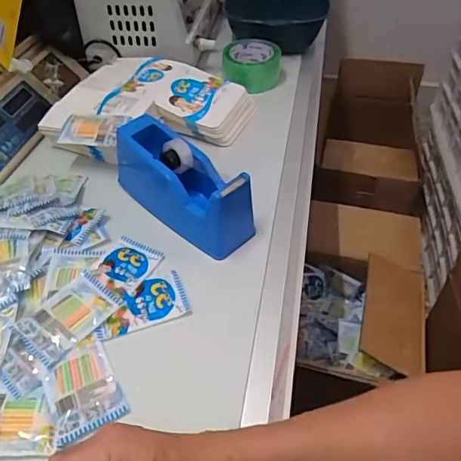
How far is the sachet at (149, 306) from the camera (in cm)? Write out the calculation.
Edge pixels: (95, 330), (189, 300)
True size ≈ 10.7 cm
Size in the image = √((189 − 95)² + (330 − 300)²) = 99 px
Focal length ≈ 470 px
Depth = focal length × true size / size in the image = 470 × 10.7 / 99 = 50.8 cm
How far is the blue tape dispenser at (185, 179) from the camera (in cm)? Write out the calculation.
Edge pixels: (117, 139), (255, 232)
True size ≈ 21.0 cm
Size in the image = √((255 − 117)² + (232 − 139)²) = 166 px
Depth = focal length × true size / size in the image = 470 × 21.0 / 166 = 59.5 cm
